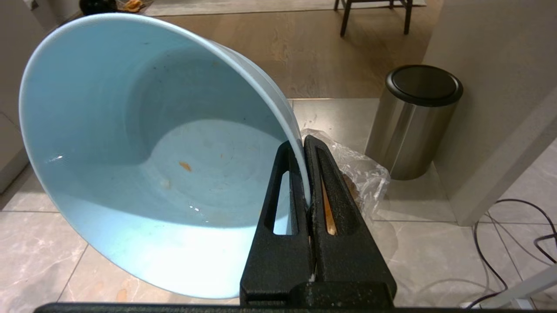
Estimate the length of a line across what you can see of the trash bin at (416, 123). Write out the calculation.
Actual size ≈ 19.9 cm
Opposite edges: (378, 106), (442, 135)
Apparent size = √((442 − 378)² + (135 − 106)²) = 70 px
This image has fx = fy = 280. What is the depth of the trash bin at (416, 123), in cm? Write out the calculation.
Distance from the camera = focal length × actual size / apparent size = 280 × 19.9 / 70 = 79.6 cm
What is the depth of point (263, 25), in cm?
185.7
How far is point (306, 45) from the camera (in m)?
1.649
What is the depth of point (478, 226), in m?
0.828
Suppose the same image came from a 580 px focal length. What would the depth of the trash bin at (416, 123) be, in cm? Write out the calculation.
Distance from the camera = focal length × actual size / apparent size = 580 × 19.9 / 70 = 164.9 cm
